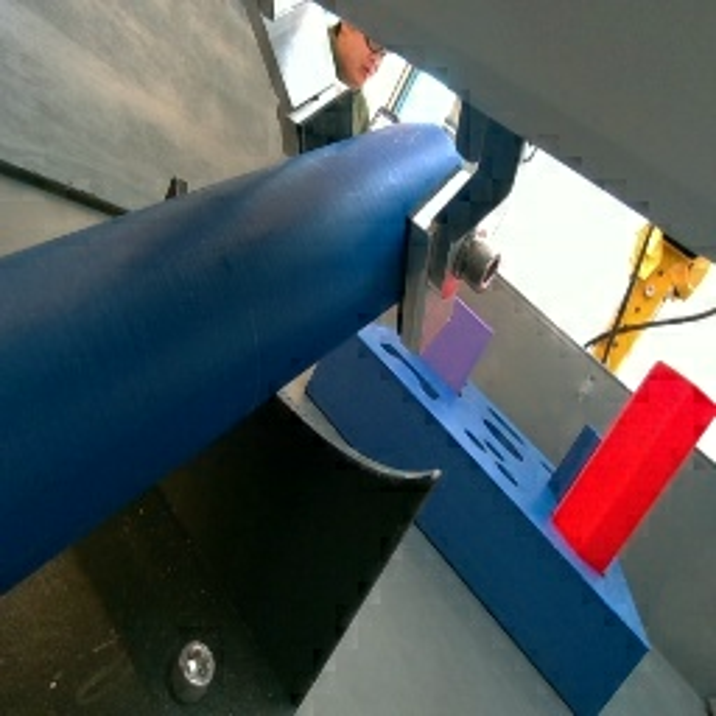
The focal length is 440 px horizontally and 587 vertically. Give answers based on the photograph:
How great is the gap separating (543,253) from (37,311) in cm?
185.6

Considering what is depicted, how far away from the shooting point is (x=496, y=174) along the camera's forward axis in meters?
0.100

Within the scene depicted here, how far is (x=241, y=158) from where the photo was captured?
17.46 inches

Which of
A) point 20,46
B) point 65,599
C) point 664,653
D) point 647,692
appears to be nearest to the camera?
point 65,599

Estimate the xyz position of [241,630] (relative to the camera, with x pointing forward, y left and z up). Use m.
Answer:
(0.134, 0.033, -0.063)

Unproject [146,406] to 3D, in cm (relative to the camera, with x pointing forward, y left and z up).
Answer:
(8.0, 3.8, -0.7)

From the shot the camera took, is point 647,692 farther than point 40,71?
Yes

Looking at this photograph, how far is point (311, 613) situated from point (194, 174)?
33.2 cm

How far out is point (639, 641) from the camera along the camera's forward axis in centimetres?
23.2

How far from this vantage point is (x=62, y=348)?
7.4 centimetres

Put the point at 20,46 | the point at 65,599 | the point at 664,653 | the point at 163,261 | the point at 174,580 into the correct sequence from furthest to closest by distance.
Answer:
1. the point at 664,653
2. the point at 20,46
3. the point at 174,580
4. the point at 65,599
5. the point at 163,261

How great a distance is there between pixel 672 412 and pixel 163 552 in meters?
0.269

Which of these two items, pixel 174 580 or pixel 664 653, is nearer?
pixel 174 580

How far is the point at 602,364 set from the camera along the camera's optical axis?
490mm

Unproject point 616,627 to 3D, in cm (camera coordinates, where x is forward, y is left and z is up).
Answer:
(23.6, -14.6, -11.1)

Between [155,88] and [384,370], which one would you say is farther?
[155,88]

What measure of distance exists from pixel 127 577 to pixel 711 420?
11.68 inches

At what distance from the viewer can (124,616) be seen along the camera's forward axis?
4.48 inches

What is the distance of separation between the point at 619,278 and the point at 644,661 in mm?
1499

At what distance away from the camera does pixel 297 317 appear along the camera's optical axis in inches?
3.88

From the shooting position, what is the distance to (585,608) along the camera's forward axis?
0.242m

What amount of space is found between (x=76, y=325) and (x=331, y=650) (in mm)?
94

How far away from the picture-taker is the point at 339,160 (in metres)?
0.113
